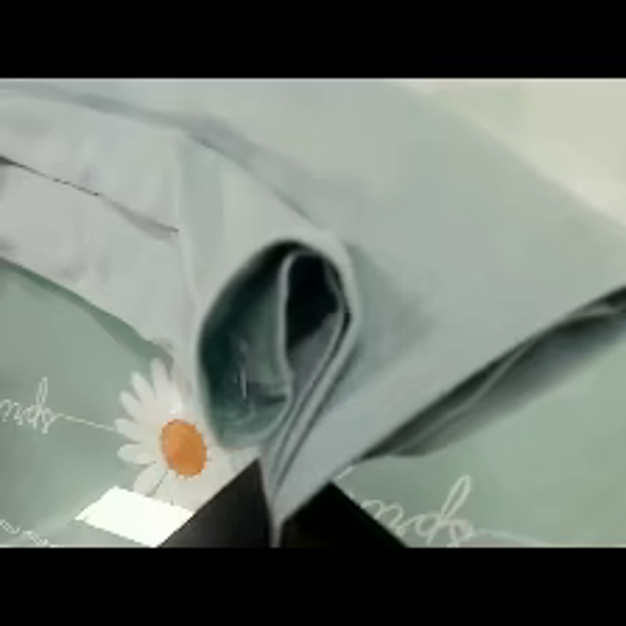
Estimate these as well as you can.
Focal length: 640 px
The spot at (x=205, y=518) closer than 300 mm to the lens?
Yes
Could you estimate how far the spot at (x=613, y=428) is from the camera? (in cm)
I'd say 30.7 cm.
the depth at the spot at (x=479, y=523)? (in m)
The depth is 0.336 m.
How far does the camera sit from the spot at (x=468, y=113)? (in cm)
Depth: 31.1 cm.
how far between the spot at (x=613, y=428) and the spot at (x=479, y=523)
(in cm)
Estimated: 8.2 cm.
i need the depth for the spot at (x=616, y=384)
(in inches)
That's 12.0 in.
